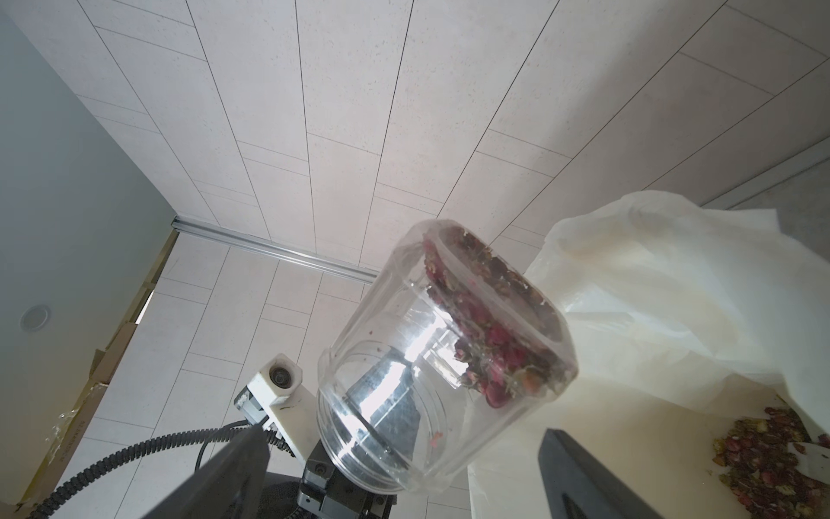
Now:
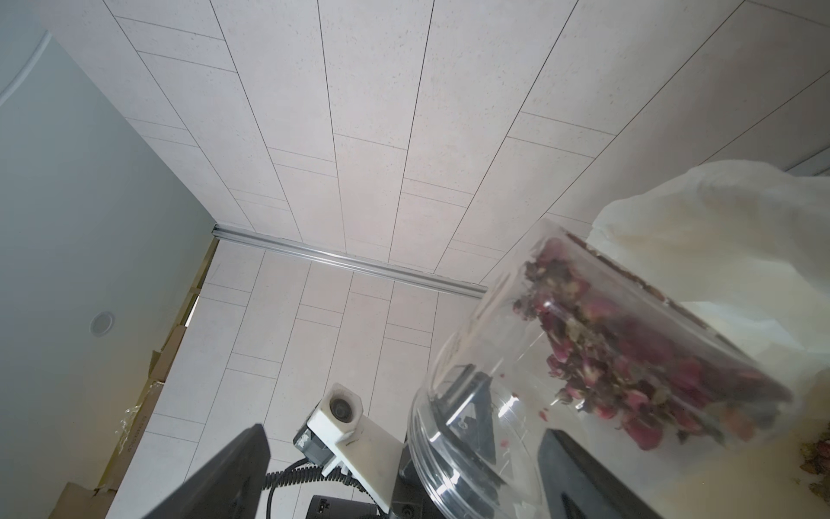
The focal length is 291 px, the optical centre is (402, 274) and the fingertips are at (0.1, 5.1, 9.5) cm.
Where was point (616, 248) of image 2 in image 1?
[564, 261]
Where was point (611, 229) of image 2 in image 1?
[561, 243]
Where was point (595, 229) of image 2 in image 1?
[547, 242]
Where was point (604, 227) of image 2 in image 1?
[554, 242]
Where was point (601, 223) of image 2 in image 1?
[553, 238]
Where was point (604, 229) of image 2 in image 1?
[555, 243]
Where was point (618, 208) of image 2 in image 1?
[567, 225]
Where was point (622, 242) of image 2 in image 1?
[569, 255]
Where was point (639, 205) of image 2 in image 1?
[583, 224]
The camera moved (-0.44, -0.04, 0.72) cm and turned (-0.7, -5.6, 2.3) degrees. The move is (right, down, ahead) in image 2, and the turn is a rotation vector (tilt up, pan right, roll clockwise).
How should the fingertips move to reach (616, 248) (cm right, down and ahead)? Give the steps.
In image 1: (564, 261)
Lens distortion: small, but non-square pixels can throw off triangulation
Depth by eye ≈ 19.4 cm
Right of the camera = (x − centre x) × depth ÷ focal length = (616 − 402) × 19.4 ÷ 291 = 14.3 cm
Down from the camera = (y − centre y) × depth ÷ focal length = (248 − 274) × 19.4 ÷ 291 = -1.7 cm
Offset = (right, down, depth) − fingertips = (14.3, -1.7, 19.4) − (0.1, 5.1, 9.5) = (14.2, -6.8, 9.9) cm
Would the fingertips close on that exact spot? no
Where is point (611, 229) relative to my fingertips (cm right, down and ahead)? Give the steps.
In image 1: (561, 243)
Lens distortion: small, but non-square pixels can throw off triangulation
Depth by eye ≈ 19.1 cm
Right of the camera ≈ 13.8 cm
Down from the camera ≈ -2.8 cm
Offset = (right, down, depth) − fingertips = (13.8, -2.8, 19.1) − (0.1, 5.1, 9.5) = (13.7, -7.9, 9.6) cm
Would the fingertips close on that exact spot? no
